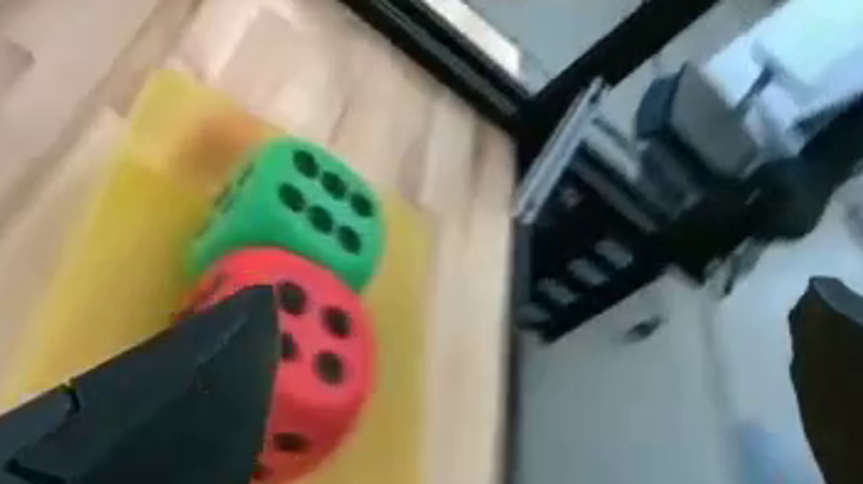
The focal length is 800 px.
The image puts the green die at a depth of 40.7 centimetres.
To line up with the green die, the gripper must shift left.
